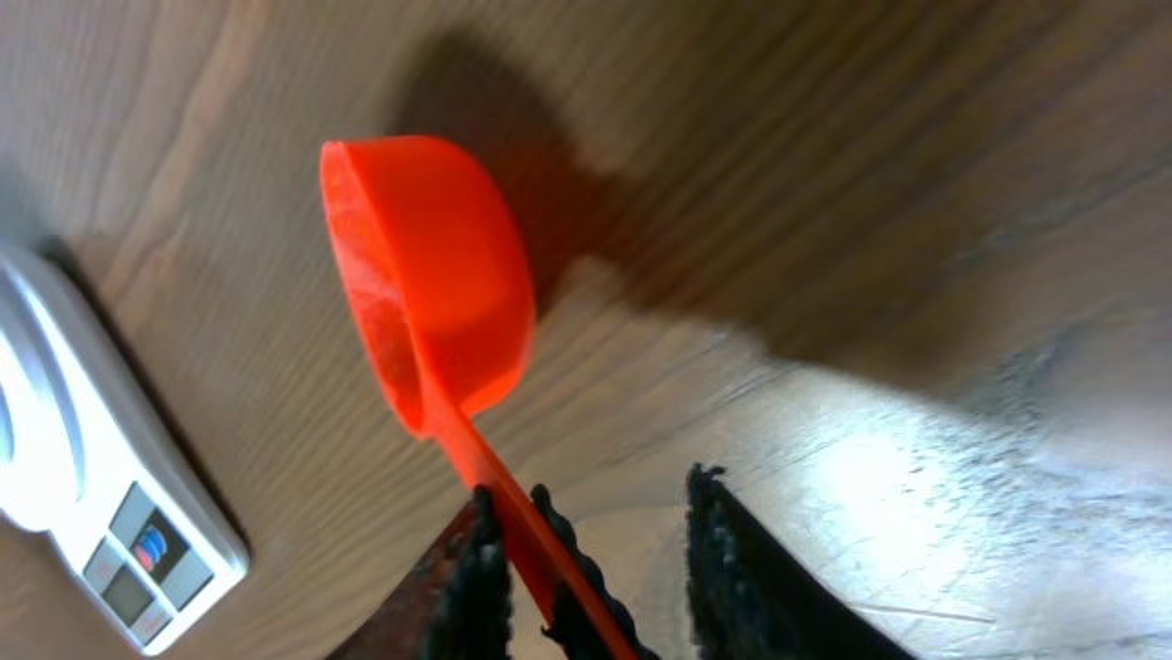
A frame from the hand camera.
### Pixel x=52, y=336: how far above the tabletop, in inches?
1 inch.

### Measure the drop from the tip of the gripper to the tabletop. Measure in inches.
2 inches.

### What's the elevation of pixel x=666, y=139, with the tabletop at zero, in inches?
0 inches.

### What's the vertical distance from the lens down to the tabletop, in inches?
5 inches.

